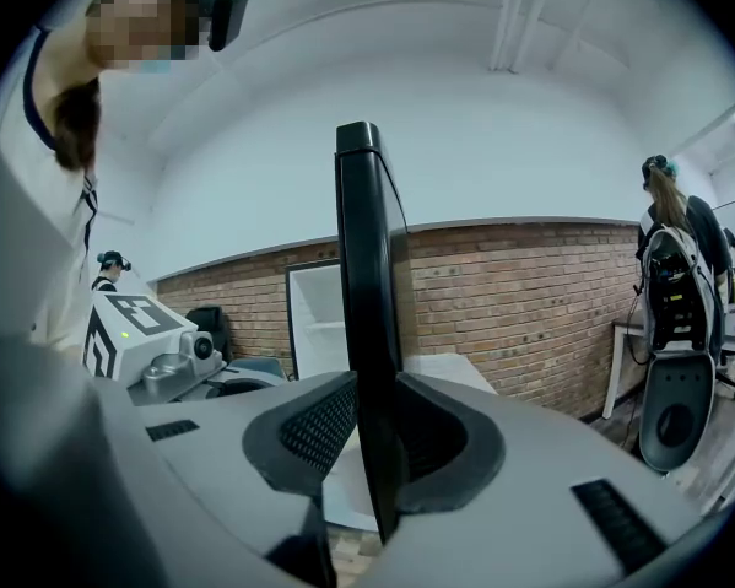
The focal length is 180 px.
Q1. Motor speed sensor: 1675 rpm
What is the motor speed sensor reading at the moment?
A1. The motor speed sensor reads 1675 rpm.

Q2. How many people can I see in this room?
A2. Three people

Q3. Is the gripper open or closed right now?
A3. It is closed on something, with its two fingers pressed against either side.

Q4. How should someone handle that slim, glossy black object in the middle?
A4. Hold it steadily and without squeezing too hard, since its shiny surface could scratch or slip.

Q5. camera to the brick wall located at (522, 306) distance pls
A5. roughly 839 millimetres

